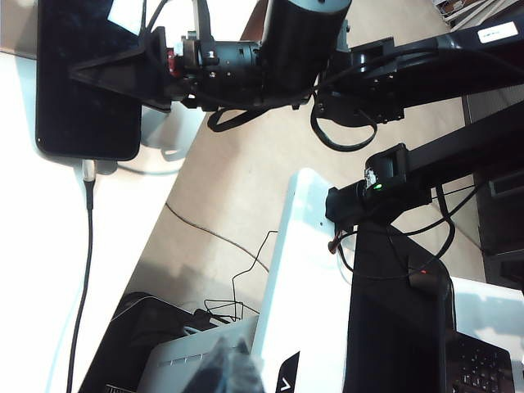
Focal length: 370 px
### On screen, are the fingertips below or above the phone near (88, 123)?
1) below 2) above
1

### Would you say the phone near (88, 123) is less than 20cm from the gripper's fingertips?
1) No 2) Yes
1

